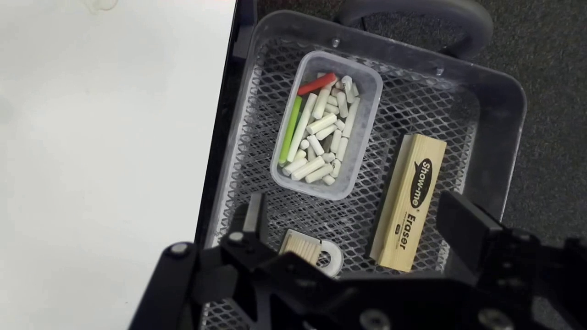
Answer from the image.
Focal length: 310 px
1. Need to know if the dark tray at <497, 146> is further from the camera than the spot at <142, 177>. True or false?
True
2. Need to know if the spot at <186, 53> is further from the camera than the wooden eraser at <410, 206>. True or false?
False
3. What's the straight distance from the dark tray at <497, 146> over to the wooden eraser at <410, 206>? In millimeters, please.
119 millimeters
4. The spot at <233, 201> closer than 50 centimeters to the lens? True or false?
True
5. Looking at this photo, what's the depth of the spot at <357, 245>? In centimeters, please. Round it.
38 centimeters
